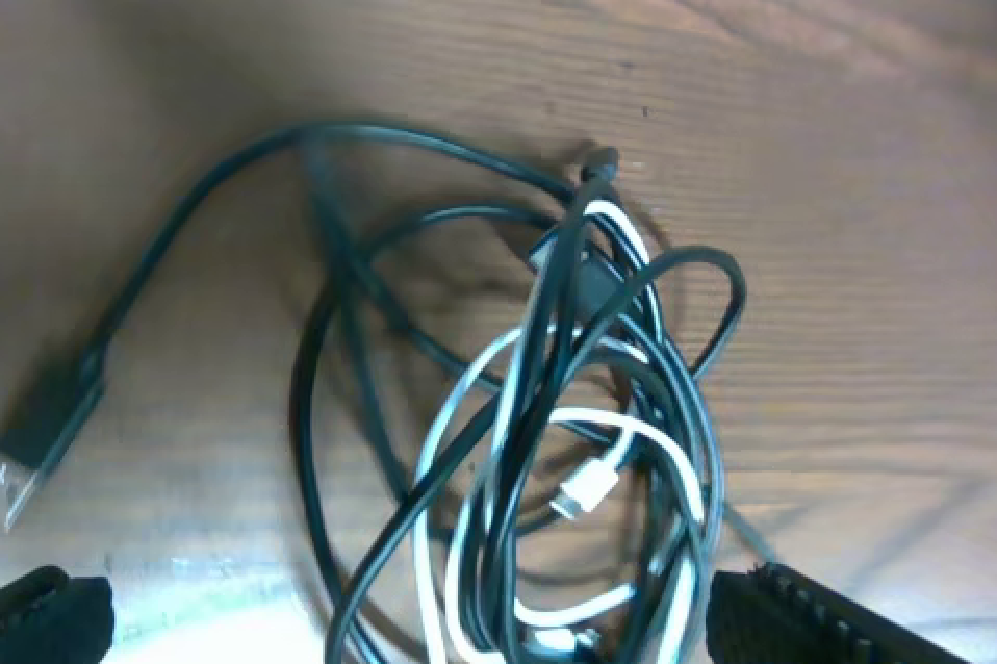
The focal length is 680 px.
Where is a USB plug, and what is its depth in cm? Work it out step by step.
Location: (63, 394)
Edge pixels: (9, 418), (63, 453)
Size in the image = √((63 - 9)² + (453 - 418)²) = 64 px
True size ≈ 1.5 cm
Depth = focal length × true size / size in the image = 680 × 1.5 / 64 = 15.9 cm
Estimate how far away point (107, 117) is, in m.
0.18
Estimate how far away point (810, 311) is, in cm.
26.4
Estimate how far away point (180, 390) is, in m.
0.18
